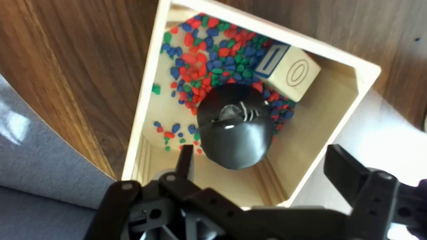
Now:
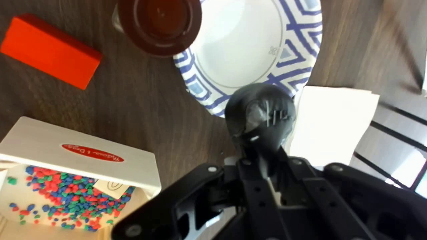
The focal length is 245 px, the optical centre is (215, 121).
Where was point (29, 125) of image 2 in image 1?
out of view
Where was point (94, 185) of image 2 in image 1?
[270, 78]
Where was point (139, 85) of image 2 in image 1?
out of view
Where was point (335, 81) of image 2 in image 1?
out of view
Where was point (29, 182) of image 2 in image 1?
[174, 91]
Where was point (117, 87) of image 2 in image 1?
out of view
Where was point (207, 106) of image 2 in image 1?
out of view
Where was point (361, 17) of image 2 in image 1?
out of view
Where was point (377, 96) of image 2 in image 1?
out of view
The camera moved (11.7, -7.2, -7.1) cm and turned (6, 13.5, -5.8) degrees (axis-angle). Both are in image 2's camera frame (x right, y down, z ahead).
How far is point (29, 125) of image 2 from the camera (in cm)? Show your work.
Same point in image 1: out of view, so can't triangulate
Depth by eye ~ 21.9 cm
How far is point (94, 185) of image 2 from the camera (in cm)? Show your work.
Same point in image 1: (270, 78)
Lens distortion: small
Without the rotation = (270, 78) rotated by (-6, -13.5, 5.8) degrees = (214, 108)
Parallax in x = 214 - 94 = 120 px
Pixels from centre = 214 - 215 = -1 px
Depth = (focal length * move right - pixels from centre * move ahead) / parallax = (245 * 11.7 - (-1) * (-7.1)) / 120 = (2866.5 - 7.1) / 120 = 2859.4 / 120 = 23.8 cm
